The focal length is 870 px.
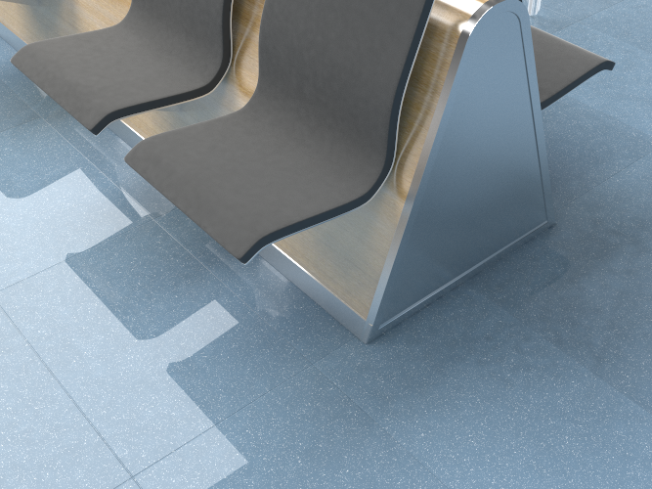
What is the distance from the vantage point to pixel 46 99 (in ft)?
10.1

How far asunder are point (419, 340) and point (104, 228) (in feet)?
3.23

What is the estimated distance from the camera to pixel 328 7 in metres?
1.98

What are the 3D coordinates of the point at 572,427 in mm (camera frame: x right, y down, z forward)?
(552, 410, 1936)

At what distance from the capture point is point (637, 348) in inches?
83.3

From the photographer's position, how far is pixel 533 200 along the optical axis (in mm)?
2342

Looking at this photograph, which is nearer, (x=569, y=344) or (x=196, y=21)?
(x=569, y=344)

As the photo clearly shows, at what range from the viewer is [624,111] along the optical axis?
9.69ft

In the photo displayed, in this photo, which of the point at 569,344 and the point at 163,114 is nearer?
the point at 569,344

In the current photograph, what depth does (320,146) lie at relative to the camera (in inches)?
82.6

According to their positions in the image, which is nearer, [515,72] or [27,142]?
[515,72]

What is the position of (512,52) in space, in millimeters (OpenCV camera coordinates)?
(419, -431, 1934)

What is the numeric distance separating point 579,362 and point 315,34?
1.00 meters

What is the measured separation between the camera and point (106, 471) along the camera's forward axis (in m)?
1.87

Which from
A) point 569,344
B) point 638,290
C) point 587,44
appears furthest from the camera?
point 587,44

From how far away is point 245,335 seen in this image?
2170mm

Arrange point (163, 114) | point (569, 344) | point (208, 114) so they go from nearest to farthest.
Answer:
point (569, 344) → point (208, 114) → point (163, 114)

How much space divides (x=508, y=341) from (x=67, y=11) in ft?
6.31

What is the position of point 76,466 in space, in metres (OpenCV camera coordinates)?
(-0.54, 0.48, 1.88)

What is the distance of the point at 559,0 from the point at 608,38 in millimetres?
371

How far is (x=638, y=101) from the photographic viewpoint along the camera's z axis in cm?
300

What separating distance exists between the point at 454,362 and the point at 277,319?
46 cm

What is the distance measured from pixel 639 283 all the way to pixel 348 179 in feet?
2.85
